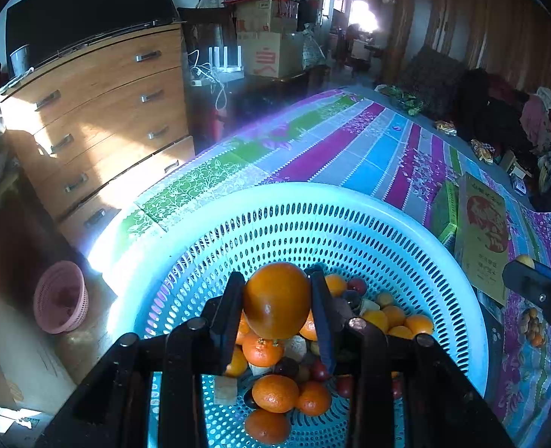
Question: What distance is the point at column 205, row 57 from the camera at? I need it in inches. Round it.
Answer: 43 in or so.

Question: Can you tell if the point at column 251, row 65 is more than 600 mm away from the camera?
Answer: yes

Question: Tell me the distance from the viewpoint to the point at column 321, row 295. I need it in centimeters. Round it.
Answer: Somewhere near 10 cm.

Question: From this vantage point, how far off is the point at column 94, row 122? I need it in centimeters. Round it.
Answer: Its depth is about 59 cm.

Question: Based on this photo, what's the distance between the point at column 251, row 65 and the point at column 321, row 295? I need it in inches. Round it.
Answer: It's about 62 in.

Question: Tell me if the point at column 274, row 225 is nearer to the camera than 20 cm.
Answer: no

